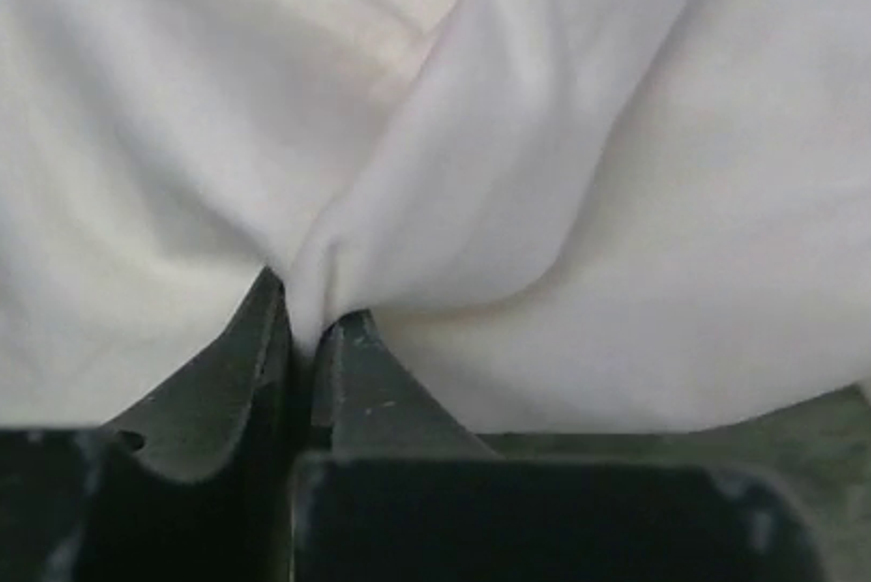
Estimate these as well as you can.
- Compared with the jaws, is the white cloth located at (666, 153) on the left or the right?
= right
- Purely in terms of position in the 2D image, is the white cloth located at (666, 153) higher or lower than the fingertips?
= higher
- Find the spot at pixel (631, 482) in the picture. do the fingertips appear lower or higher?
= higher
